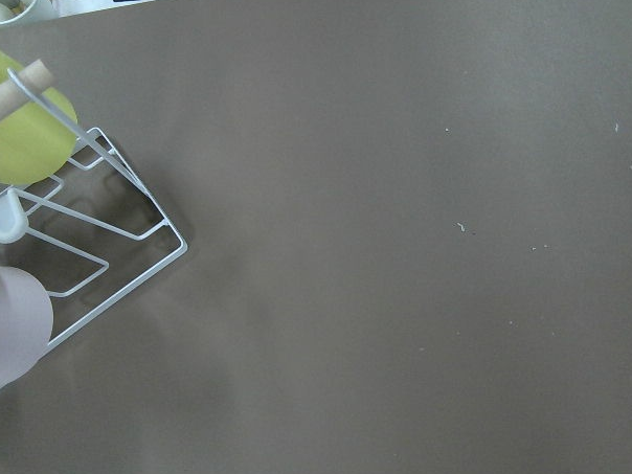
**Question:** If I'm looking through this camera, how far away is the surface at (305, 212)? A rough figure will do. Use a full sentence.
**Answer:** The distance from the camera to the surface at (305, 212) comes out to 41 cm.

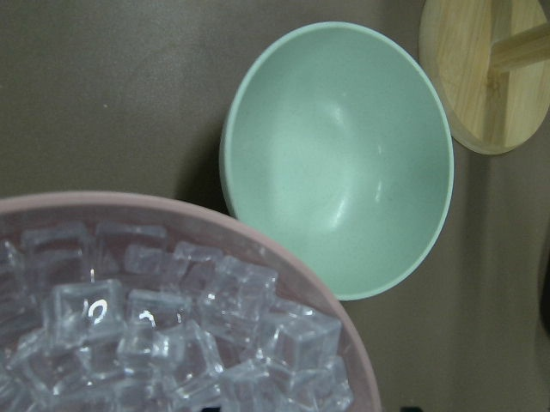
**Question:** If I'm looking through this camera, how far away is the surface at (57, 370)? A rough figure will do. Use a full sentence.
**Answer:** The distance from the camera to the surface at (57, 370) comes out to 14 cm.

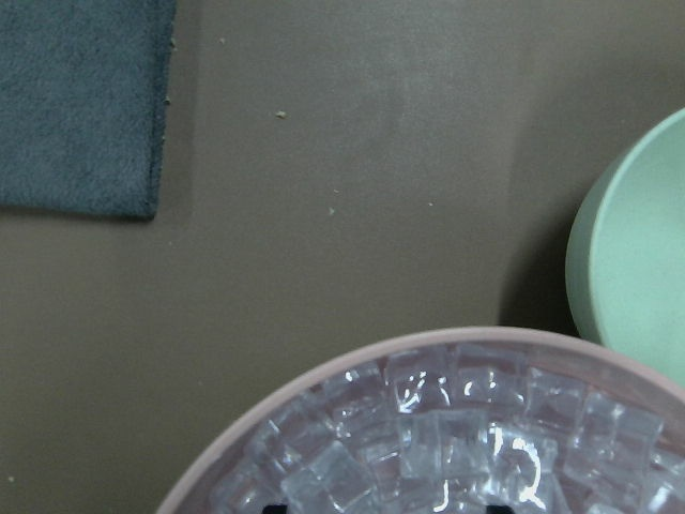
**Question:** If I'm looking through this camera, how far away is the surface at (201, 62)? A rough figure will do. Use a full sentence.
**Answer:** The distance from the camera to the surface at (201, 62) comes out to 23 cm.

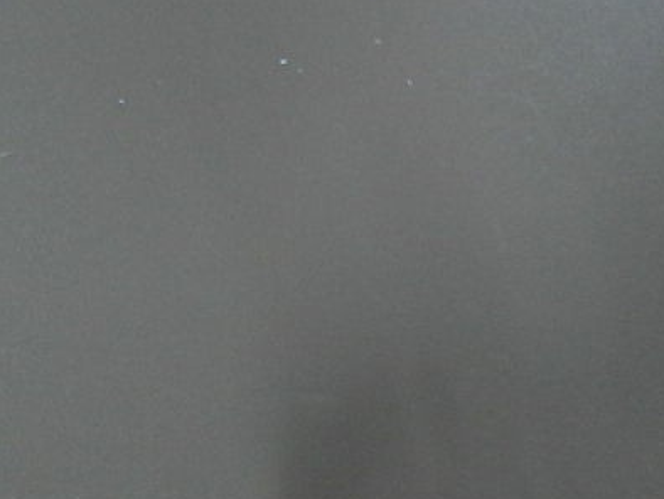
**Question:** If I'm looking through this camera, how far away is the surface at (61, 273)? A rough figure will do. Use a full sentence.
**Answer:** The distance from the camera to the surface at (61, 273) comes out to 19 cm.

